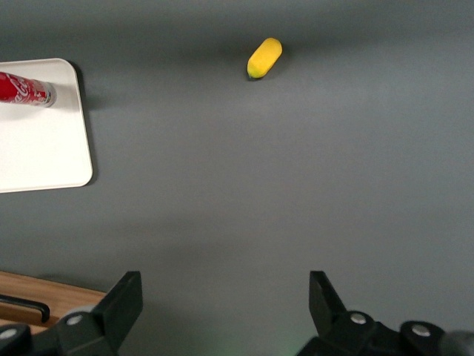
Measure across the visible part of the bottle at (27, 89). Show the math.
Actual span: about 4.6 cm
Edges: (26, 104), (28, 79)
Apparent span = sqrt((28 - 26)^2 + (104 - 79)^2) = 25 px
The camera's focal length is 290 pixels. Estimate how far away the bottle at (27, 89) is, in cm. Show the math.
Depth = focal length * actual span / apparent span = 290 * 4.6 / 25 = 53.4 cm
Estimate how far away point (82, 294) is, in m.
0.636
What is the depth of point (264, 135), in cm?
61.7
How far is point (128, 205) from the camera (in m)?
0.638
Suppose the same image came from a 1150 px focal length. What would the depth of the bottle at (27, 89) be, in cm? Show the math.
Depth = focal length * actual span / apparent span = 1150 * 4.6 / 25 = 211.6 cm
